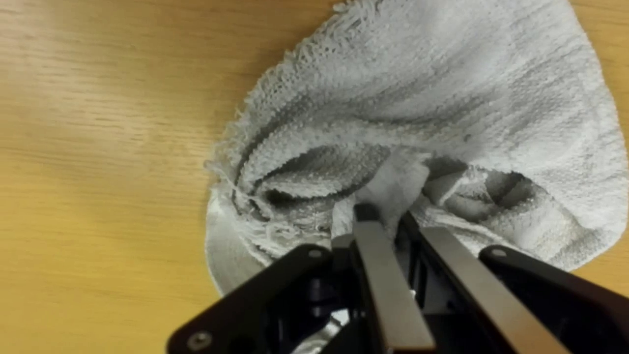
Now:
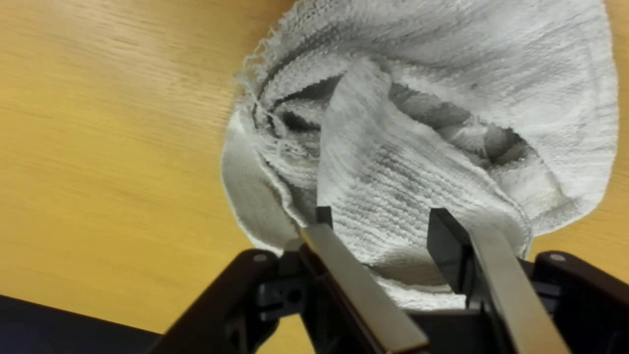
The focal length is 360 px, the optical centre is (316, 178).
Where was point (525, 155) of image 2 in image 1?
[532, 195]
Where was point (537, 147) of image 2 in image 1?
[545, 184]
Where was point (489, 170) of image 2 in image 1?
[498, 216]
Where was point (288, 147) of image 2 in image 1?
[278, 229]
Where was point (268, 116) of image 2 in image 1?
[250, 199]
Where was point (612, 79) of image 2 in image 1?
[609, 105]
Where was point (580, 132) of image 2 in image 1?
[587, 164]
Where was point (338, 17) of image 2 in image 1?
[308, 86]
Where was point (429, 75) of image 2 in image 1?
[417, 134]
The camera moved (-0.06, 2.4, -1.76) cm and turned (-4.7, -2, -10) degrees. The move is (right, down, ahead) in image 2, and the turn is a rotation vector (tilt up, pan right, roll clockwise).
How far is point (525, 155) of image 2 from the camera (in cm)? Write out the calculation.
In image 1: (532, 195)
Lens distortion: small
With the camera's turn undone = (532, 195) rotated by (4.7, 2, 10) degrees = (544, 205)
Disparity in y = 205 − 155 = 50 px
Pixels from centre = 205 − 178 = 27 px
Depth = (focal length × move down − pixels from centre × move ahead) ÷ disparity = (360 × 2.4 − 27 × (-1.76)) ÷ 50 = (864 − (-47.52)) ÷ 50 = 911.52 ÷ 50 = 18.2 cm
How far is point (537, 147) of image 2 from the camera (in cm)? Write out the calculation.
In image 1: (545, 184)
Lens distortion: small
With the camera's turn undone = (545, 184) rotated by (4.7, 2, 10) degrees = (560, 196)
Disparity in y = 196 − 147 = 49 px
Pixels from centre = 196 − 178 = 18 px
Depth = (focal length × move down − pixels from centre × move ahead) ÷ disparity = (360 × 2.4 − 18 × (-1.76)) ÷ 49 = (864 − (-31.68)) ÷ 49 = 895.68 ÷ 49 = 18.3 cm
